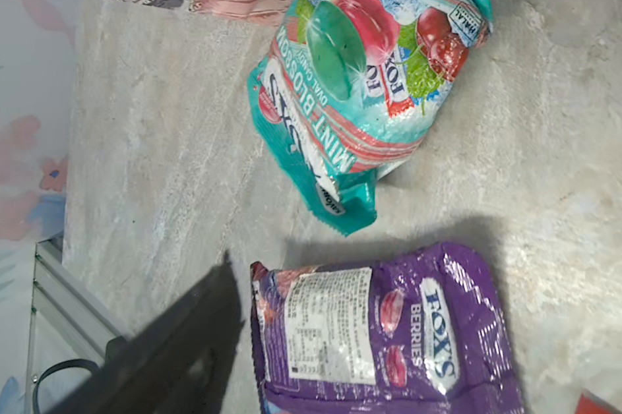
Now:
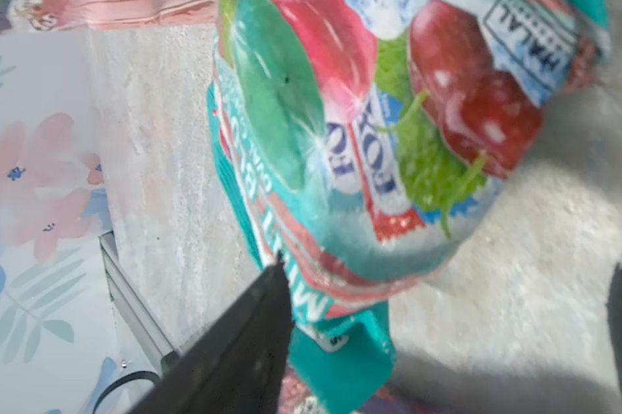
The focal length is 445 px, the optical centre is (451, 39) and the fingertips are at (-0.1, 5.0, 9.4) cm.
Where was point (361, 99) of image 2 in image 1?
[388, 52]
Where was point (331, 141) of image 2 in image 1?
[368, 74]
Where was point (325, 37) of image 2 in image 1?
[370, 25]
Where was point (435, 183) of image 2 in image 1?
[421, 85]
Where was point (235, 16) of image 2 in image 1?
[312, 16]
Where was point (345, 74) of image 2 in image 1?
[380, 42]
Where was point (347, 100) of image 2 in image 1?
[380, 54]
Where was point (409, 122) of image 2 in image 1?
[413, 58]
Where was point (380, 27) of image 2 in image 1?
[402, 19]
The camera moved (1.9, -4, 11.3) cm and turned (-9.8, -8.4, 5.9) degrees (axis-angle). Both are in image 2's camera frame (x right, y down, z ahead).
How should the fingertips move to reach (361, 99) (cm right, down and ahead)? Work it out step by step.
In image 1: (388, 52)
Lens distortion: small
Without the rotation = (388, 52) rotated by (9.8, 8.4, -5.9) degrees = (451, -21)
Shift in y = -21 - 99 = -120 px
Pixels from centre = -21 - 39 = -60 px
Depth = (focal length * move down - pixels from centre * move ahead) / shift = (445 * (-4) - (-60) * 11.3) / (-120) = (-1780 - (-678)) / (-120) = -1102 / (-120) = 9.2 cm
Right of the camera = (x - centre x) * depth / focal length = (361 - 451) * 9.2 / 445 = -1.9 cm
Down from the camera = (y - centre y) * depth / focal length = (99 - 39) * 9.2 / 445 = 1.2 cm
From the fingertips = (right, down, depth) - fingertips = (-1.9, 1.2, 9.2) - (-0.1, 5.0, 9.4) = (-1.8, -3.8, -0.2) cm
Between the fingers? no
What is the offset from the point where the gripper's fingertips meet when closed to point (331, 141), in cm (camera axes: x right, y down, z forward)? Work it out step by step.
In image 1: (368, 74)
Lens distortion: small
Without the rotation = (368, 74) rotated by (9.8, 8.4, -5.9) degrees = (434, 3)
Shift in y = 3 - 141 = -138 px
Pixels from centre = 3 - 39 = -36 px
Depth = (focal length * move down - pixels from centre * move ahead) / shift = (445 * (-4) - (-36) * 11.3) / (-138) = (-1780 - (-406.8)) / (-138) = -1373.2 / (-138) = 10.0 cm
Right of the camera ≈ -2.7 cm
Down from the camera ≈ 2.1 cm
From the fingertips = (right, down, depth) - fingertips = (-2.7, 2.1, 10.0) - (-0.1, 5.0, 9.4) = (-2.6, -2.9, 0.6) cm
Between the fingers? no
